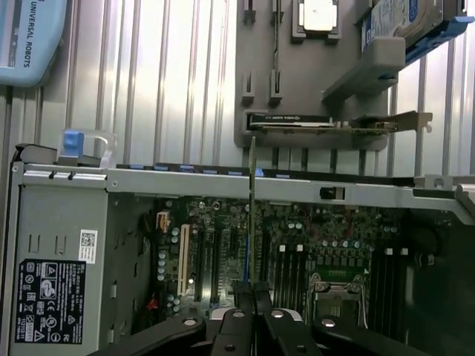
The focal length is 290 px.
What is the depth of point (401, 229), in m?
0.379
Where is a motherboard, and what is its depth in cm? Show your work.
Pixel: (319, 252)
Edge pixels: (158, 255), (387, 267)
Size in the image = √((387 − 158)² + (267 − 255)²) = 229 px
Physical size ≈ 29.3 cm
Depth = focal length × physical size / size in the image = 290 × 29.3 / 229 = 37.1 cm
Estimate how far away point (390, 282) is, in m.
0.376
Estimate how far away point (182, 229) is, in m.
0.356
